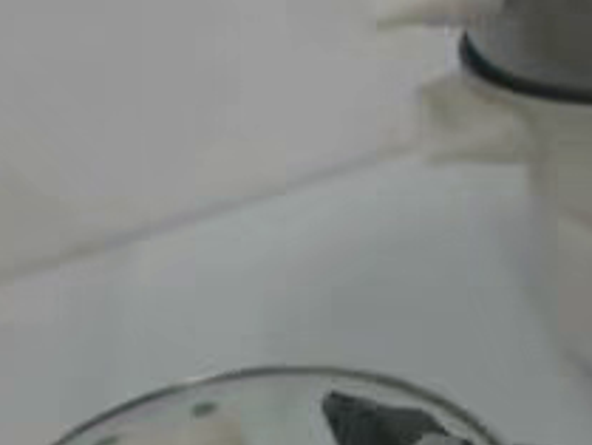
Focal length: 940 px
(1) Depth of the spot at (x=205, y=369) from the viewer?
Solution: roughly 0.542 m
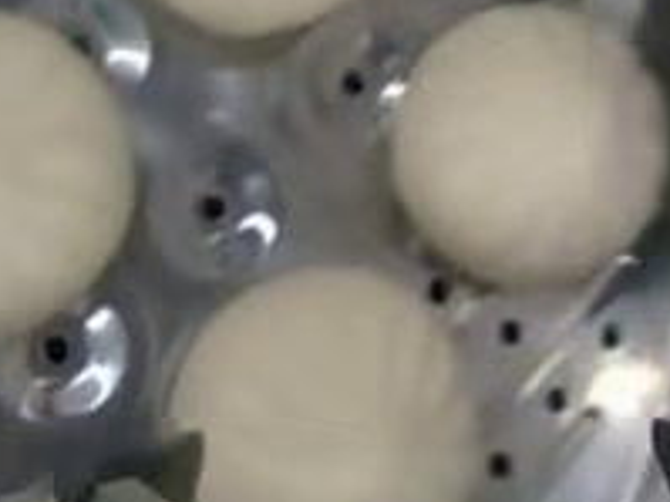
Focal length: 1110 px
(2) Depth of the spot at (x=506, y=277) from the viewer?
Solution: roughly 0.275 m
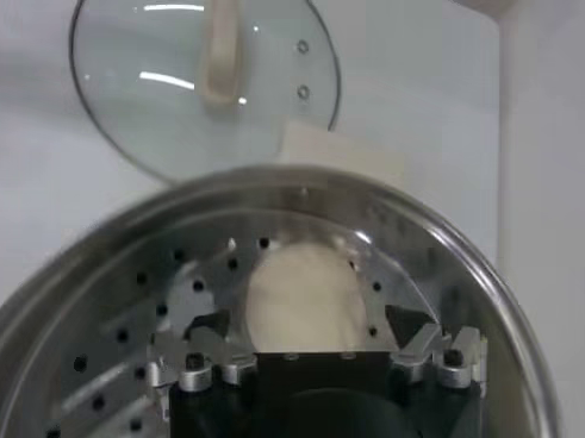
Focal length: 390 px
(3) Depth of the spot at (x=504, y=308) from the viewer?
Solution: roughly 0.222 m
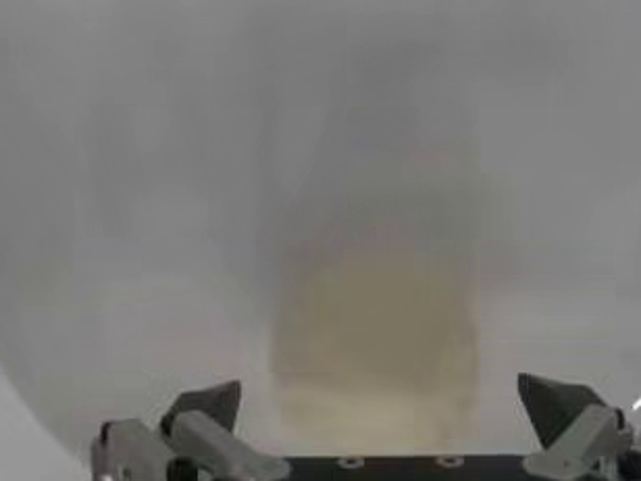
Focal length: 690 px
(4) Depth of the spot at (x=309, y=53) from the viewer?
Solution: roughly 0.250 m
